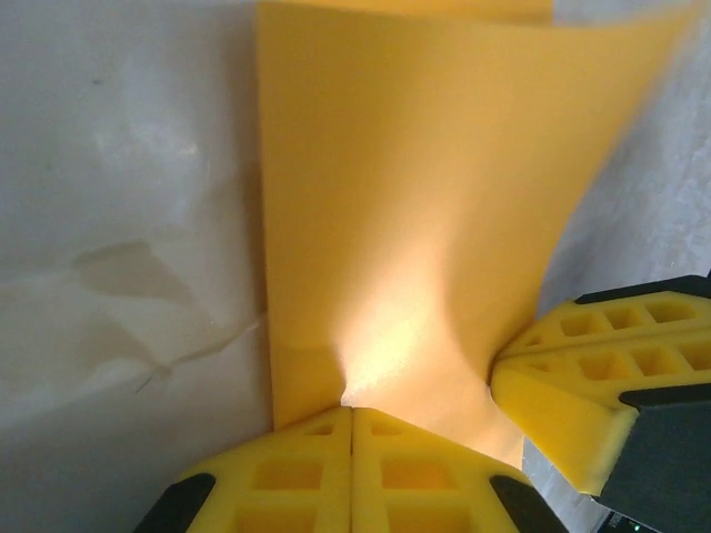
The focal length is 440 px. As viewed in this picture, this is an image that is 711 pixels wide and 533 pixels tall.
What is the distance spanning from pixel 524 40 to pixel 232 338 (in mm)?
94

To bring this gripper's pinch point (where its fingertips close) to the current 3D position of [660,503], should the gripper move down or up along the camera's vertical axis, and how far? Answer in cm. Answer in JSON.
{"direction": "down", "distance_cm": 2.6}

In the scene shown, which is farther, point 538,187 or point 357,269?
point 538,187

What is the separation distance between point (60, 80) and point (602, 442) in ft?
0.419

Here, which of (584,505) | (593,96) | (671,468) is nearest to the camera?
(671,468)

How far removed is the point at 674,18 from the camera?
0.540ft

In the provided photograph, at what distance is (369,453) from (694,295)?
0.115 metres

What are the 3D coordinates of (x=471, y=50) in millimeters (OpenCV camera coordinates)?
(25, -45, 89)

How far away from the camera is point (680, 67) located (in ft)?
0.607

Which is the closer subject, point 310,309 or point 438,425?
point 310,309

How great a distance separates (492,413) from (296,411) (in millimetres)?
88

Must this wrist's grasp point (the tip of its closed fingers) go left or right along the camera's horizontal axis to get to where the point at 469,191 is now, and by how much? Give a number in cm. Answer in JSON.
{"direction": "right", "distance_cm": 2.7}

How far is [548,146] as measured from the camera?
0.122 metres

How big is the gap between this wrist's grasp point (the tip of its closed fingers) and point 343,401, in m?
0.007

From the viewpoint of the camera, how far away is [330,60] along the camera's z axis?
67mm

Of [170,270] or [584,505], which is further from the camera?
[584,505]

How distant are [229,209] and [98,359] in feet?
0.087

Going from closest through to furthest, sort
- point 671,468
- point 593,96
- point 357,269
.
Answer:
point 357,269 → point 671,468 → point 593,96

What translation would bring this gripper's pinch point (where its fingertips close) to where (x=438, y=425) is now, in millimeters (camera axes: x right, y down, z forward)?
(24, 9, 29)

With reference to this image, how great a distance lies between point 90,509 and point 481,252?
0.096 metres

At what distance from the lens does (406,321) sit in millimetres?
98

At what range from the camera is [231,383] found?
0.072 metres

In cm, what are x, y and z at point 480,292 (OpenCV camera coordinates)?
(3.6, 0.6, 11.8)

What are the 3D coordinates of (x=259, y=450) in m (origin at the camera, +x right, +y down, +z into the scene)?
(-0.015, 0.030, 0.072)

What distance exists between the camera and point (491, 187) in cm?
10.8

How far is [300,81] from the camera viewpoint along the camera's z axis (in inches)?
2.55

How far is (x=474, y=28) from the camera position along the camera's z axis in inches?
3.47
